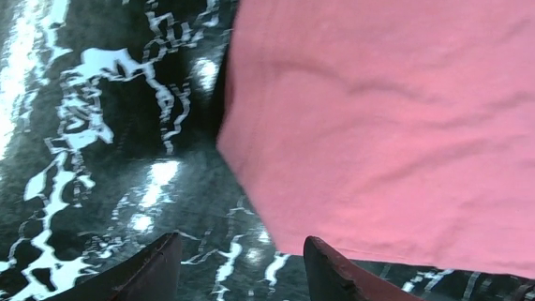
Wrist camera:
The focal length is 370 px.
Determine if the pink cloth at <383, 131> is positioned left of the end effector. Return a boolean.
false
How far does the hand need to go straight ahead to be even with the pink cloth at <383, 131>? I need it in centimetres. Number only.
8.8
